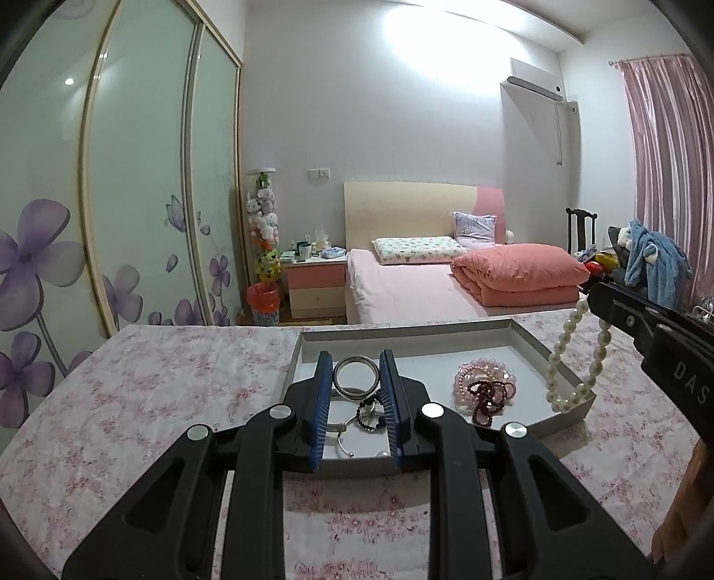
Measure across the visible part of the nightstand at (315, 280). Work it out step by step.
Actual size ≈ 47.9 cm
Edges: (314, 257), (317, 318)
Apparent size = √((317 - 314)² + (318 - 257)²) = 61 px
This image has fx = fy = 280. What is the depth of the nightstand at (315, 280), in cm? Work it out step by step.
Distance = focal length × actual size / apparent size = 280 × 47.9 / 61 = 219.9 cm
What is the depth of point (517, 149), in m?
2.158
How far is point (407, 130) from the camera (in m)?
2.070
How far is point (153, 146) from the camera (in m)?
0.898
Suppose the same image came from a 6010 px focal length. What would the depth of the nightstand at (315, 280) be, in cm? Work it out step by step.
Distance = focal length × actual size / apparent size = 6010 × 47.9 / 61 = 4719.3 cm
